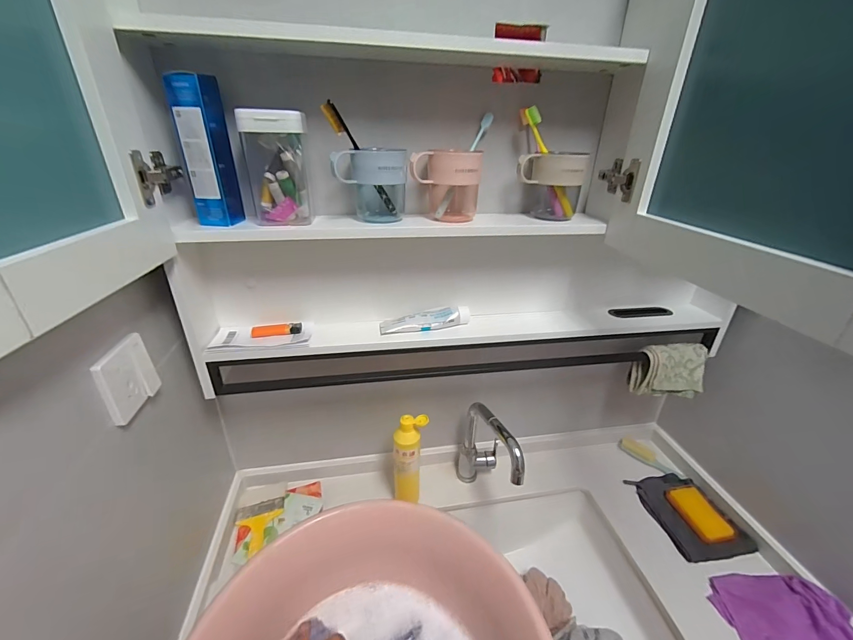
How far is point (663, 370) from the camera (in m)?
0.720
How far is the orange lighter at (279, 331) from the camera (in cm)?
63.7
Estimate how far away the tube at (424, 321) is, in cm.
65.6
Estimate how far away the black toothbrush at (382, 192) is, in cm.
53.5
